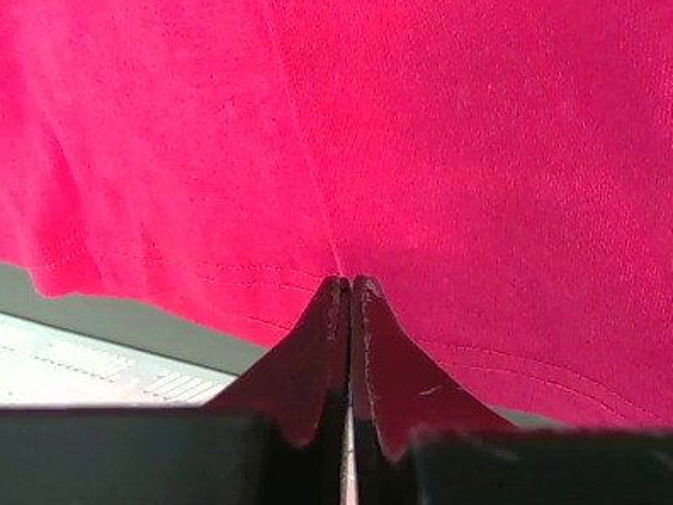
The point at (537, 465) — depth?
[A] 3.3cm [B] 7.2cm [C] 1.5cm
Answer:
[A]
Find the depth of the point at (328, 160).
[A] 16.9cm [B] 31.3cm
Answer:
[A]
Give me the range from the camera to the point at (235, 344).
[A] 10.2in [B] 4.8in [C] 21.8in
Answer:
[A]
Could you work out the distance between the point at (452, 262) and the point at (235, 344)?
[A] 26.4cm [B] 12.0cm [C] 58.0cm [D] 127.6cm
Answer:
[B]
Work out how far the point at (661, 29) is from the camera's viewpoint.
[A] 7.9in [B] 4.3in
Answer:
[B]
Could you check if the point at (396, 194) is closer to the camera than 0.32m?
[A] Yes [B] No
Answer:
[A]
